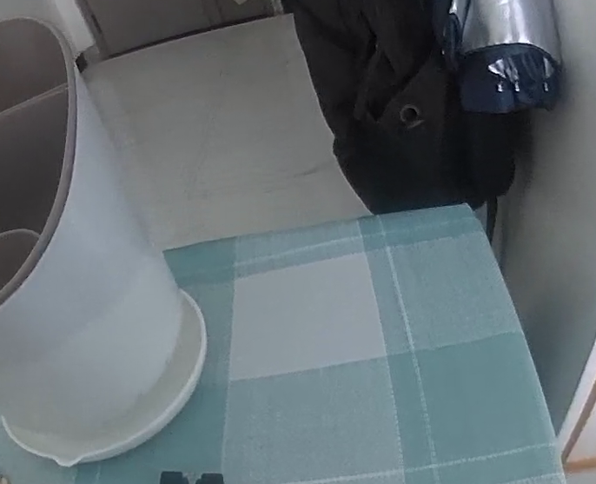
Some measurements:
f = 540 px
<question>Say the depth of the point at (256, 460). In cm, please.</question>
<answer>~20 centimeters</answer>
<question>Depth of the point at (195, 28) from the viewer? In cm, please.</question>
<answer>~236 centimeters</answer>
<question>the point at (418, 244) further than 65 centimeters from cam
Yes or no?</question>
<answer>no</answer>
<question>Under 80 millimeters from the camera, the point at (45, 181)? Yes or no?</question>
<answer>no</answer>
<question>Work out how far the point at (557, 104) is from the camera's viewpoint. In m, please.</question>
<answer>~0.35 meters</answer>
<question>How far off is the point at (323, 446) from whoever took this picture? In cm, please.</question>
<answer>~20 centimeters</answer>
